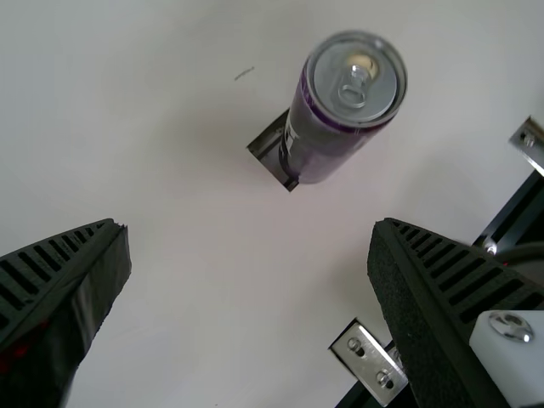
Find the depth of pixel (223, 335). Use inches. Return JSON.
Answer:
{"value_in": 11.6}
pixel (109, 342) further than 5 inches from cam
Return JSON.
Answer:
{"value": true}
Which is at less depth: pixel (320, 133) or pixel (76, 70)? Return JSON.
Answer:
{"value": "pixel (320, 133)"}
